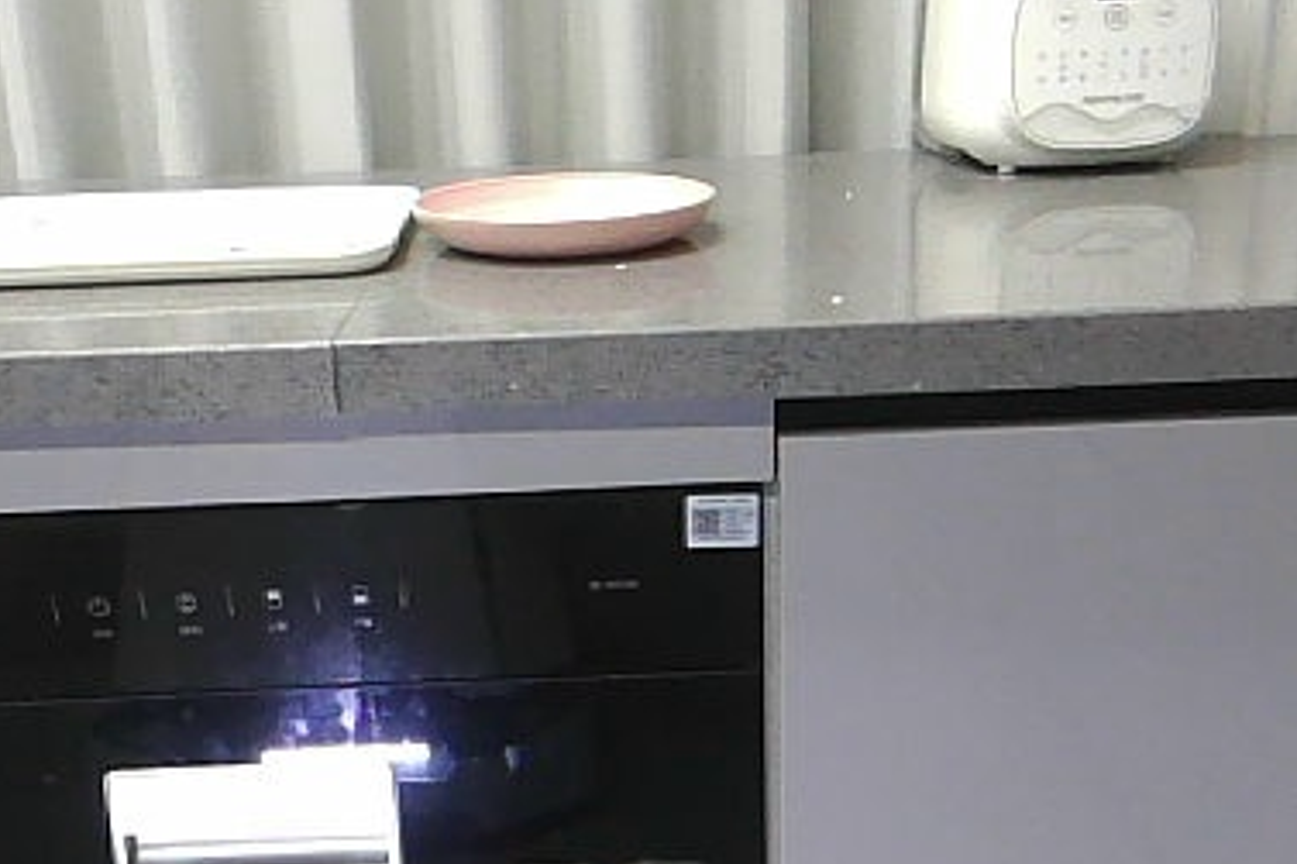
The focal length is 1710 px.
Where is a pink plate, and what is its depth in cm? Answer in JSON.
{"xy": [541, 215], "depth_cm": 111.1}
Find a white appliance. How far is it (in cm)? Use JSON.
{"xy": [1071, 8], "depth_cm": 124.5}
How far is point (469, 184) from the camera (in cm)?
131.2
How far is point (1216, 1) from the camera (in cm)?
126.6
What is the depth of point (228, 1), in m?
1.478
